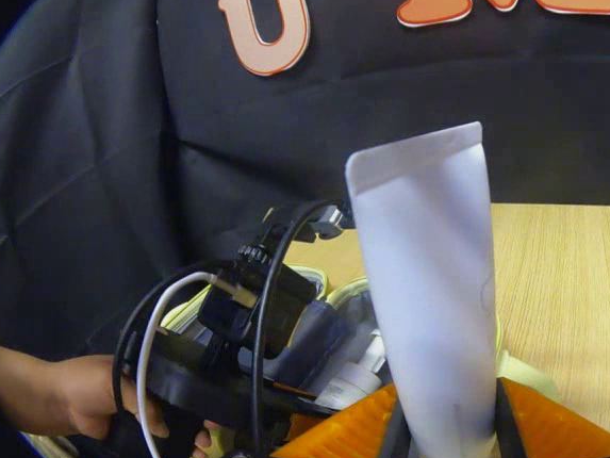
<question>What's the distance to point (580, 101) from the camera position (inches)? Answer in a sentence.</question>
<answer>From where the picture was taken, point (580, 101) is about 13.2 inches away.</answer>
<question>what is distance of point (190, 309) to the camera
I need it in inches. Answer in a sentence.</question>
<answer>The range from the camera to point (190, 309) is 19.5 inches.</answer>
<question>closer one? point (444, 306) / point (232, 203)
Answer in a sentence.</question>
<answer>Point (444, 306) and point (232, 203) differ in depth, and the closer of them is point (444, 306).</answer>
